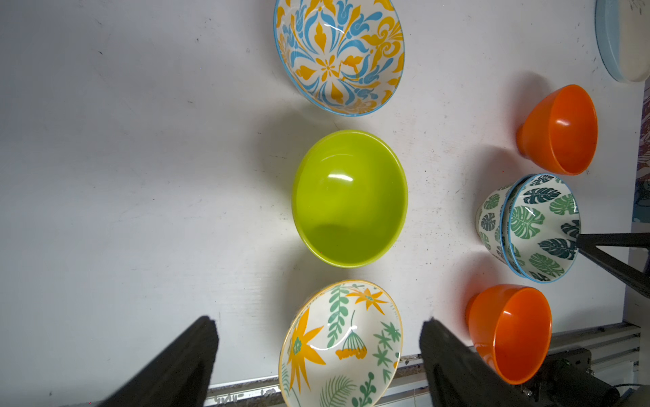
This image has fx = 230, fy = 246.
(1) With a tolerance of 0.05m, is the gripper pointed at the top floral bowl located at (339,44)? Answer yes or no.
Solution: no
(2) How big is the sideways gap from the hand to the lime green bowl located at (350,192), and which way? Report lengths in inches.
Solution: 1.2in to the right
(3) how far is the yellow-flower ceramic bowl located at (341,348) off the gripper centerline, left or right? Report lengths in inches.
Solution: 0.9in to the right
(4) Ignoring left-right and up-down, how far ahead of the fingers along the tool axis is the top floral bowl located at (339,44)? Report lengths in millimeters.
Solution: 222mm
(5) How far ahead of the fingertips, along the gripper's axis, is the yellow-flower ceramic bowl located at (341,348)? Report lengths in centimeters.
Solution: 9.3cm
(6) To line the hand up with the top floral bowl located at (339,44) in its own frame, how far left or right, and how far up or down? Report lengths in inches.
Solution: 0.8in to the right, then 4.6in up
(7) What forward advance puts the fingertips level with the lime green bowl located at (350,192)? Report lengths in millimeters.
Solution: 158mm
